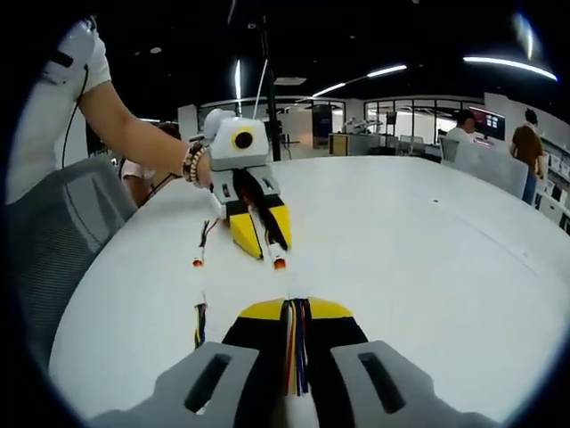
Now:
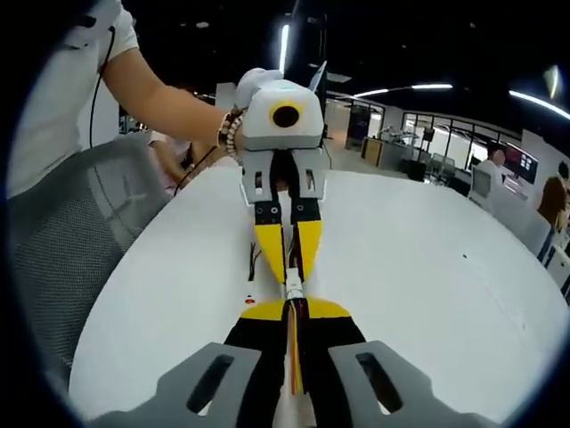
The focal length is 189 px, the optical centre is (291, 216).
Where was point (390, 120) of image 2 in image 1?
[352, 113]
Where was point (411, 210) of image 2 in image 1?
[372, 176]
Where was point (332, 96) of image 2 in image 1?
[292, 100]
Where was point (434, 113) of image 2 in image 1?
[394, 97]
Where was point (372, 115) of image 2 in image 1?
[334, 111]
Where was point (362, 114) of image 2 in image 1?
[323, 112]
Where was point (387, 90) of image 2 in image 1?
[344, 84]
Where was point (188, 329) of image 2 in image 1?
[141, 301]
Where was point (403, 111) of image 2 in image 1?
[363, 101]
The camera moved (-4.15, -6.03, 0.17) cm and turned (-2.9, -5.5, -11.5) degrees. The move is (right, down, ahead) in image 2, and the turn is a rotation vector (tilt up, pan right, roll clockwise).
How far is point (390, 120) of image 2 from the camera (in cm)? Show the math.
Match in image 1: (352, 113)
Lens distortion: too large to triangulate
Depth by eye: about 506.8 cm
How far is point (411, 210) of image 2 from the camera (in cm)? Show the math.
Match in image 1: (372, 176)
Lens distortion: too large to triangulate
Depth by eye: about 40.9 cm
